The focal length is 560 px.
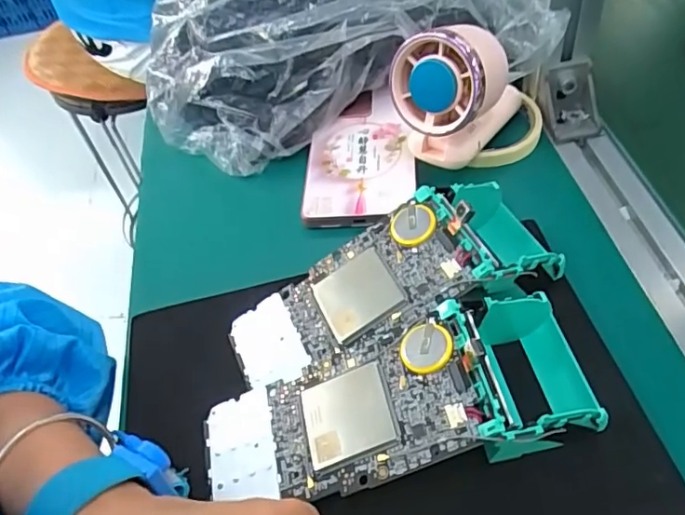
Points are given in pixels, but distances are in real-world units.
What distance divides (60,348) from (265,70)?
0.229m

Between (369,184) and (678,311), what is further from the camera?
(369,184)

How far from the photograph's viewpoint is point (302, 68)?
1.320ft

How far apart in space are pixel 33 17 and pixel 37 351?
2343 millimetres

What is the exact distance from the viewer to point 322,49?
39.1cm

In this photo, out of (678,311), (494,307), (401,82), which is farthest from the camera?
(401,82)

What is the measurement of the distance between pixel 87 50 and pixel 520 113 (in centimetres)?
84.9

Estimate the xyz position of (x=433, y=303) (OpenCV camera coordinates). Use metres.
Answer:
(0.044, 0.022, 0.269)

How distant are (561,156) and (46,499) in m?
0.354

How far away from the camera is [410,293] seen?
0.279 metres

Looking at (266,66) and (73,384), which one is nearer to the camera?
(73,384)

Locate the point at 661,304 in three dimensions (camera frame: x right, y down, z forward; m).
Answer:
(0.183, 0.027, 0.306)

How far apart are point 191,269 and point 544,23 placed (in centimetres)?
32.3

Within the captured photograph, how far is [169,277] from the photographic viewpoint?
484mm

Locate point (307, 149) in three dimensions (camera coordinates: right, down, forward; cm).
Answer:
(-2.4, -7.7, 41.3)

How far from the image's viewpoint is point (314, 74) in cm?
40.0

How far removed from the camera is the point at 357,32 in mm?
377

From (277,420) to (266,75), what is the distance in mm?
249

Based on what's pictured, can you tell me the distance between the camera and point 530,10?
37.0 centimetres

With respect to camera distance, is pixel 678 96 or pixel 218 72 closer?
pixel 218 72

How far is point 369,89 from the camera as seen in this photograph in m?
0.435

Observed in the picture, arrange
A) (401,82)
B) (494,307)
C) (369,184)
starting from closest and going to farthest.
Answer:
(494,307) → (401,82) → (369,184)

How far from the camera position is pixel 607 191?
373 mm
